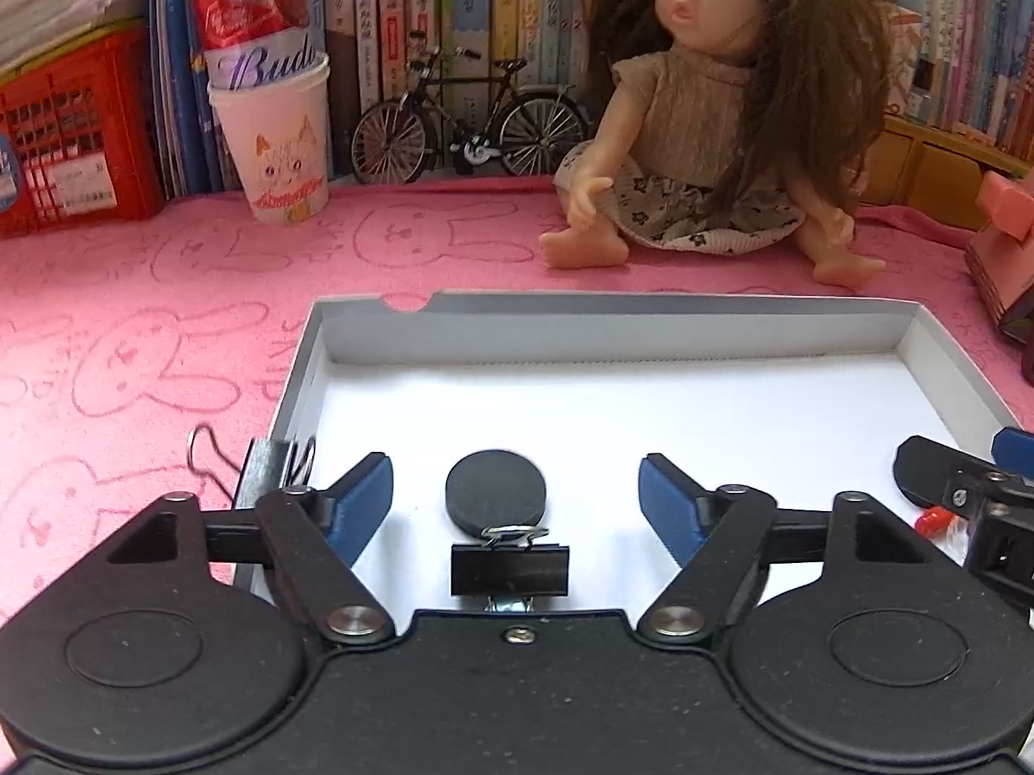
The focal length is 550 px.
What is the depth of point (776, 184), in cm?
29.8
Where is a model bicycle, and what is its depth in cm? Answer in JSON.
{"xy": [532, 125], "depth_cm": 37.2}
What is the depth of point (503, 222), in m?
0.34
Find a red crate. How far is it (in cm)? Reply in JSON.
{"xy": [74, 118], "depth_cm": 28.1}
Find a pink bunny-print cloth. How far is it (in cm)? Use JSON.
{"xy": [118, 336], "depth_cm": 23.3}
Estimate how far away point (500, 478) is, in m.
0.18
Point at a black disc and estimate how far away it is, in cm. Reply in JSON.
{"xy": [492, 488], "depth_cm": 17.3}
